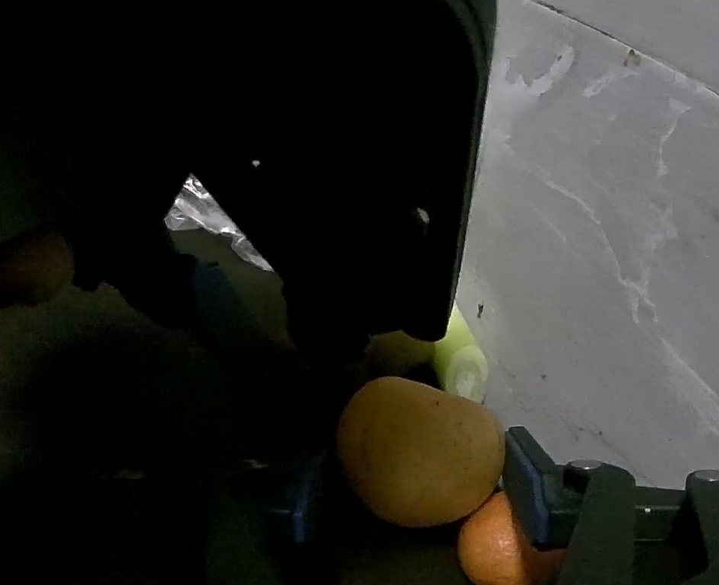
- Where along the depth axis is point (x=543, y=54), counting from the camera? Use inches. Roughly is fine. Format: JSON
- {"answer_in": 8}
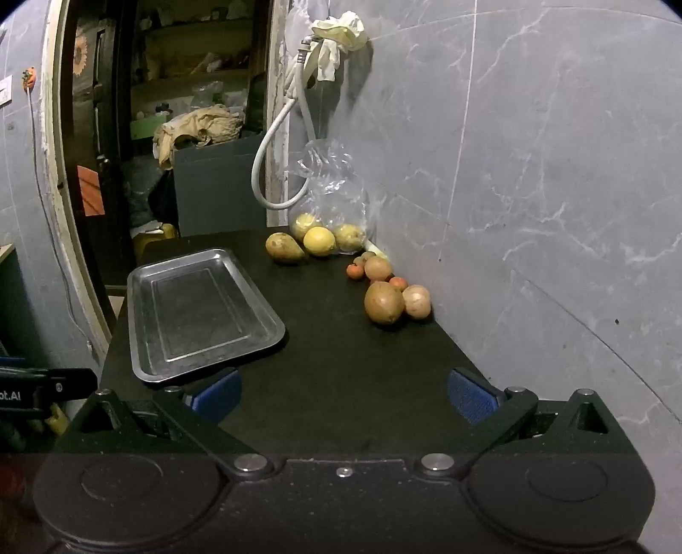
- Where along the depth axis is point (x=95, y=244), counting from the camera? Use inches. Roughly is fine. Format: JSON
- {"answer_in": 55}
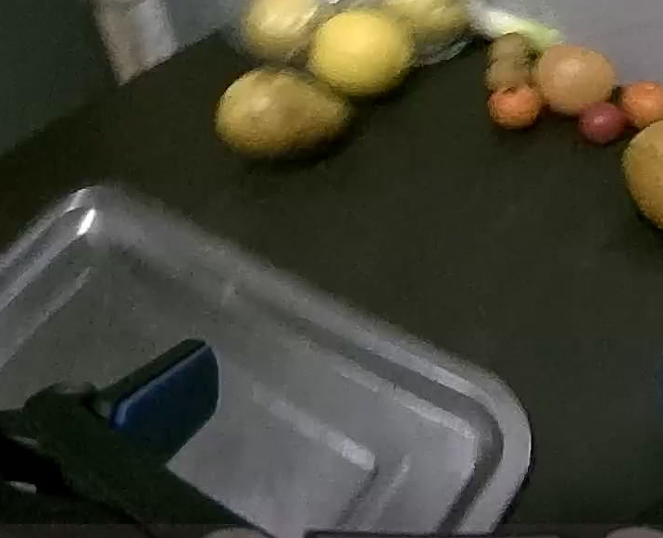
- Where along the depth axis is point (x=654, y=243), counting from the camera? Use inches. Roughly is fine. Format: JSON
- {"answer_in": 14}
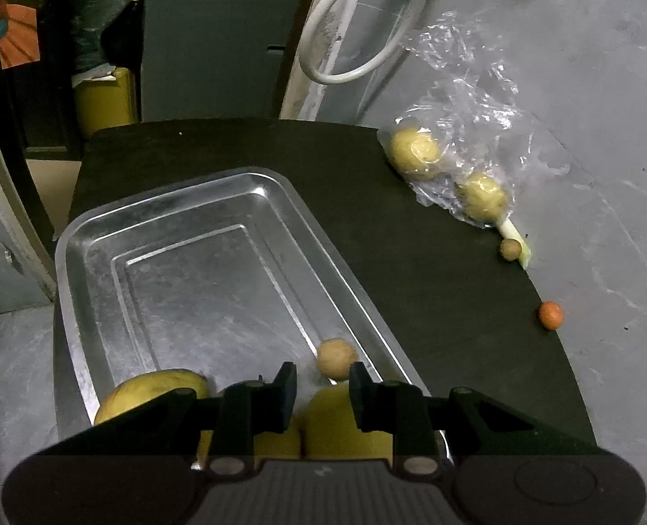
- Where along the depth axis is point (x=58, y=155), counting from the camera? Use inches. Roughly is fine. Format: JSON
- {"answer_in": 44}
